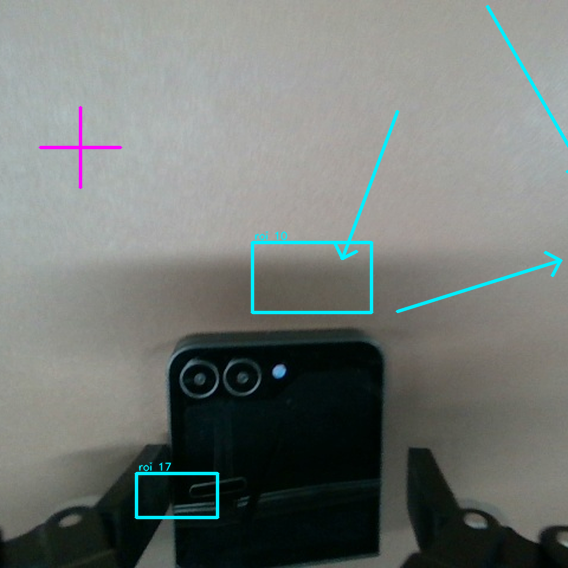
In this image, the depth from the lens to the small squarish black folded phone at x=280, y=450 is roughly 5.9 inches.
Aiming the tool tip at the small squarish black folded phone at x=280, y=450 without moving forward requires 0.1 inches to the left and 0.4 inches up.
